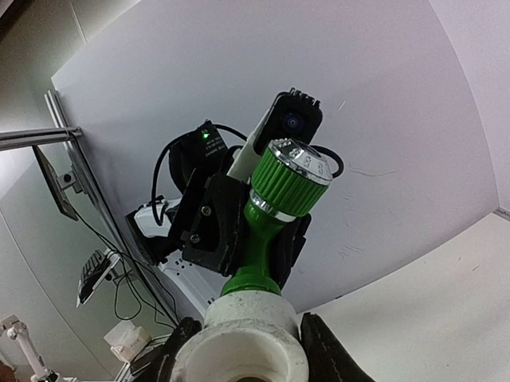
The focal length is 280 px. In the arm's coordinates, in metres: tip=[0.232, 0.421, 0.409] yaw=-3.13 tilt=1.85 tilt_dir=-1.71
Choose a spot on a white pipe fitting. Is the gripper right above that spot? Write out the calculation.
White pipe fitting: at (251, 338)
Where the gripper would land: (255, 328)
Offset right in the image ≈ 0.004 m
Offset up in the image ≈ -0.021 m
Image right, in the arm's axes = (cos(yaw), sin(yaw)) = (cos(-3.13), sin(-3.13)) = (-1.000, -0.012)
Image up, in the arm's axes = (-sin(yaw), cos(yaw)) = (0.012, -1.000)
Move = offset right × image right + offset up × image up = 0.004 × (-1.000, -0.012) + (-0.021) × (0.012, -1.000) = (-0.004, 0.021) m
Goal = tip + move = (0.232, 0.421) + (-0.004, 0.021) = (0.228, 0.442) m
Length of the move = √((-0.004)² + 0.021²) = 0.021 m
Lined up (within 0.02 m)? 0.021 ≥ 0.02, so no
